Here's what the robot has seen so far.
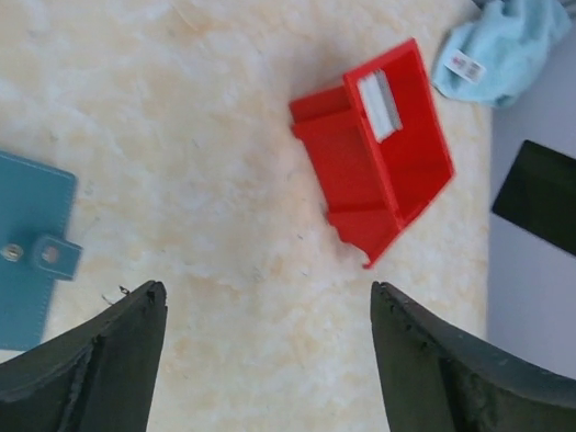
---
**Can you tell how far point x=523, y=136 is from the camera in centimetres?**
Maybe 78.3 cm.

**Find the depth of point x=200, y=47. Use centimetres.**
Looks like 36.9 cm.

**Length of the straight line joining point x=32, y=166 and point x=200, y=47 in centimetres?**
Looks like 16.9 cm.

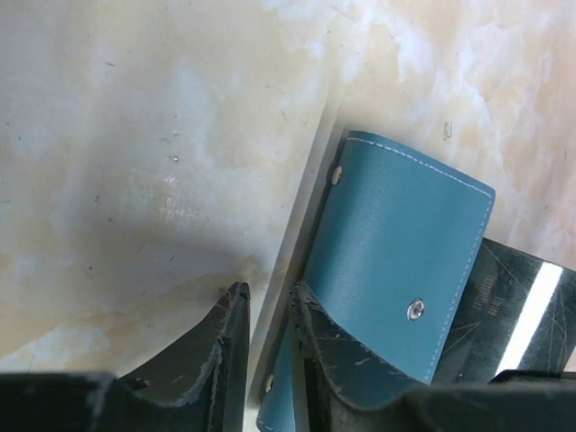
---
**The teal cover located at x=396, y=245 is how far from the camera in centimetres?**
About 16.0 cm from the camera.

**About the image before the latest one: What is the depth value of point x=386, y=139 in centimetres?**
50.8 cm from the camera.

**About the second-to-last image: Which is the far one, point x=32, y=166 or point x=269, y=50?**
Point x=269, y=50 is further away.

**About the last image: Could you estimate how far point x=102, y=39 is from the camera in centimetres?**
Point x=102, y=39 sits about 11.2 cm away.

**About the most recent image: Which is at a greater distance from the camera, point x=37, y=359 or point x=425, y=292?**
Point x=425, y=292 is deeper.

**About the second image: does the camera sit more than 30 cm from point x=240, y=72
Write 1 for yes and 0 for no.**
0

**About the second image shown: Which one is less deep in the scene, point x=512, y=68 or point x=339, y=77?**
Point x=339, y=77, I think.

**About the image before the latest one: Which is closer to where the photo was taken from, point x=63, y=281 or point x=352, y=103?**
Point x=63, y=281, by the look of it.

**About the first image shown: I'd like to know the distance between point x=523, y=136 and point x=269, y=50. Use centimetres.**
Roughly 53.7 cm in a straight line.

